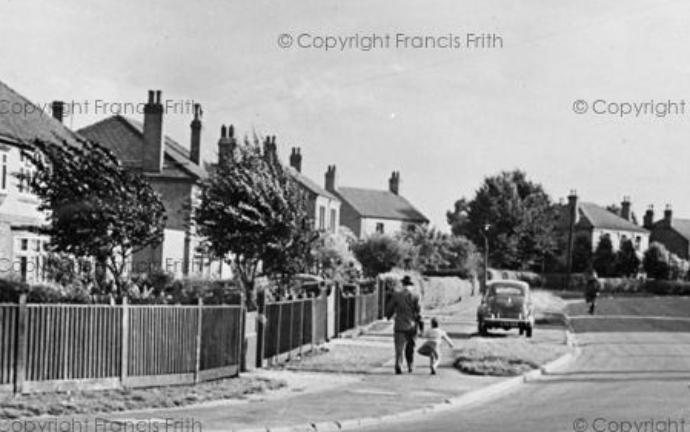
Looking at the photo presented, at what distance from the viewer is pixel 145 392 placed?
1691 cm

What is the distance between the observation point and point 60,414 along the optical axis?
48.0ft

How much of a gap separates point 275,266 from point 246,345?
186 inches

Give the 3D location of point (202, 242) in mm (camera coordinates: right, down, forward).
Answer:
(-3319, 612, 26117)

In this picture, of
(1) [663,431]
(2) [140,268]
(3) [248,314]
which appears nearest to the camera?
(1) [663,431]

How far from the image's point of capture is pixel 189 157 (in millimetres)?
57411

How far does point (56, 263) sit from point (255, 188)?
8.38 metres

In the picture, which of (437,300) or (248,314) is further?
(437,300)

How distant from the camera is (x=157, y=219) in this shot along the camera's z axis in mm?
23786

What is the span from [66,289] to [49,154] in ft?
20.8

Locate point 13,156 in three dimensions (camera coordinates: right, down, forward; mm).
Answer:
(-10916, -1958, 37358)

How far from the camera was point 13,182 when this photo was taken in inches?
1462

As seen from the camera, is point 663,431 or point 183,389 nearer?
point 663,431

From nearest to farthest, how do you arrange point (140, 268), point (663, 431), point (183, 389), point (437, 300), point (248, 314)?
1. point (663, 431)
2. point (183, 389)
3. point (248, 314)
4. point (140, 268)
5. point (437, 300)

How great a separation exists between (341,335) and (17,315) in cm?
1772

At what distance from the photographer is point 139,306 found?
17.7m

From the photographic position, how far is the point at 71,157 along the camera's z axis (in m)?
23.0

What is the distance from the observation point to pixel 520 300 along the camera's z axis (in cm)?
3678

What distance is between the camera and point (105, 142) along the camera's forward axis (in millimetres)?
56094

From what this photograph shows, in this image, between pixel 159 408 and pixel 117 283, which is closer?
pixel 159 408

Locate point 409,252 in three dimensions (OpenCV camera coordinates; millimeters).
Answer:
(3692, 2113, 63810)

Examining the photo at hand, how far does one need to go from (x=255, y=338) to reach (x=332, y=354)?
5164mm

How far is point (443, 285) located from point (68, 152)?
134 ft
